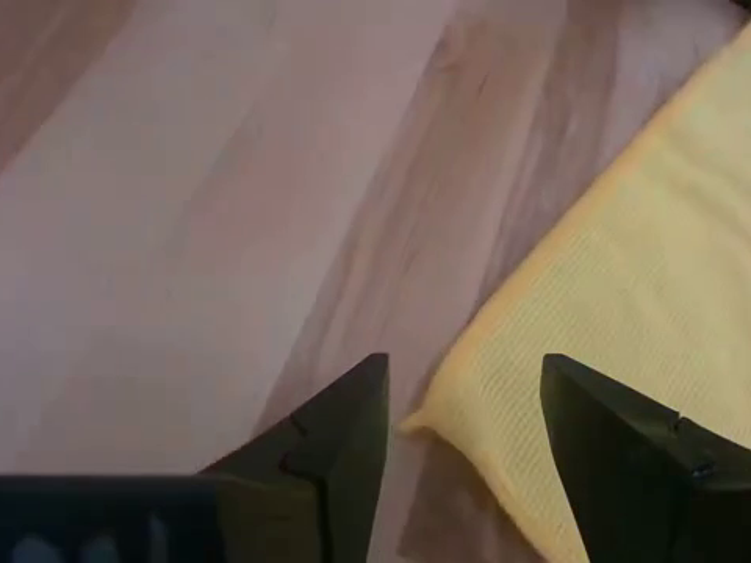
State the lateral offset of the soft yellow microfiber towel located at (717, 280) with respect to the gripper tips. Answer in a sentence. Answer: Relative to the jaws, the side-to-side position of the soft yellow microfiber towel is 9.7 centimeters to the right.
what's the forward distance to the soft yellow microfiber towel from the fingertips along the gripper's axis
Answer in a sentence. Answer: The along-axis distance from the fingertips to the soft yellow microfiber towel works out to 7.4 centimeters.
